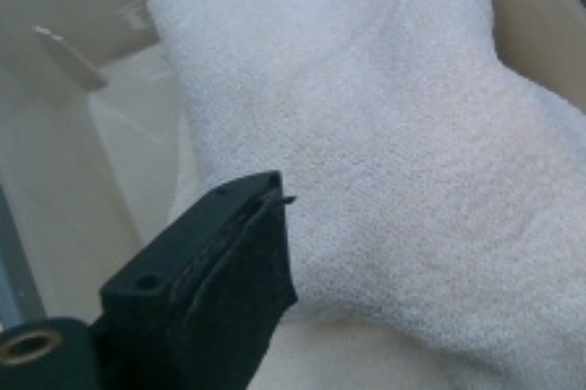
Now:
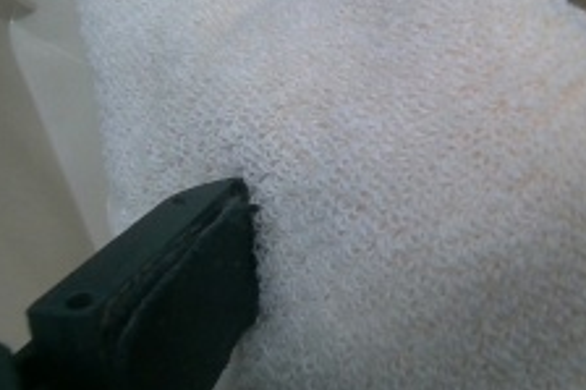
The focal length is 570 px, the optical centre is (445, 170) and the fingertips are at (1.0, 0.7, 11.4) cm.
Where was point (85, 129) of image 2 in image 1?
[142, 172]
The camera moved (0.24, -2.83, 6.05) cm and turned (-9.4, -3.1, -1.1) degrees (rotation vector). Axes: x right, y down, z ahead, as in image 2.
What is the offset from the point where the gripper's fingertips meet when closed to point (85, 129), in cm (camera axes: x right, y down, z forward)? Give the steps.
In image 1: (142, 172)
Lens distortion: small
With the camera's turn undone = (142, 172) rotated by (9.4, 3.1, 1.1) degrees = (178, 73)
Shift in x = 178 − 85 = 93 px
Pixels from centre = 178 − 445 = -267 px
Depth = (focal length × move right − pixels from centre × move ahead) ÷ shift = (570 × 0.24 − (-267) × 6.05) ÷ 93 = (136.8 − (-1615.35)) ÷ 93 = 1752.15 ÷ 93 = 18.8 cm
Right of the camera ≈ -12.0 cm
Down from the camera ≈ -1.4 cm
From the fingertips = (right, down, depth) − fingertips = (-12.0, -1.4, 18.8) − (1.0, 0.7, 11.4) = (-13.0, -2.1, 7.4) cm
Would the fingertips close on that exact spot? no
